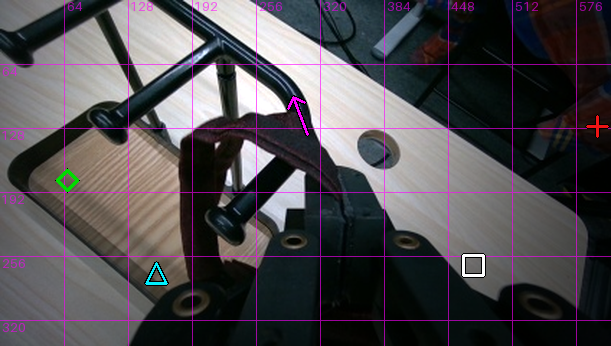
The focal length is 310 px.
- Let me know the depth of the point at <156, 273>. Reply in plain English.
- The z-distance from the camera to the point at <156, 273> is 24.0 cm.
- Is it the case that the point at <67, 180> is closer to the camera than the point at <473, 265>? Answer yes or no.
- yes
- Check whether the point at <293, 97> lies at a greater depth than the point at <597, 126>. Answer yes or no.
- no
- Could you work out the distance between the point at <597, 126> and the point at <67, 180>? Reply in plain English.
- Measured point to point, the point at <597, 126> and the point at <67, 180> are 96.1 cm apart.
